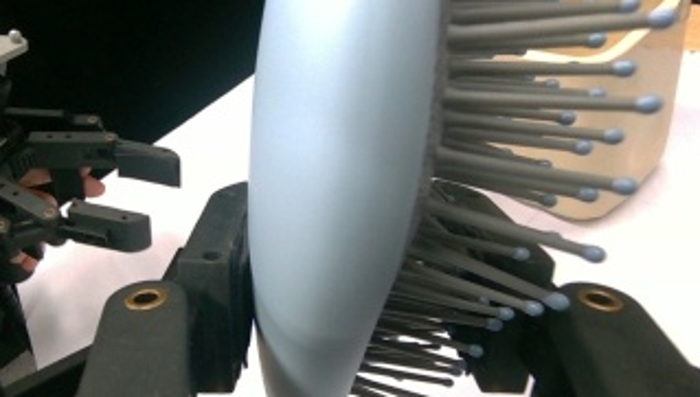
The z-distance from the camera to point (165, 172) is 28.3 cm.
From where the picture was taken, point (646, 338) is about 6.6 cm away.
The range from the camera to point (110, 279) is 37.8 cm.
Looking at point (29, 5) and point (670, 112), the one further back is point (29, 5).
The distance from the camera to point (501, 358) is 8.4 cm.
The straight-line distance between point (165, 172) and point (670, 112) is 28.2 cm.
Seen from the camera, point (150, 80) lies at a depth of 107.9 cm.
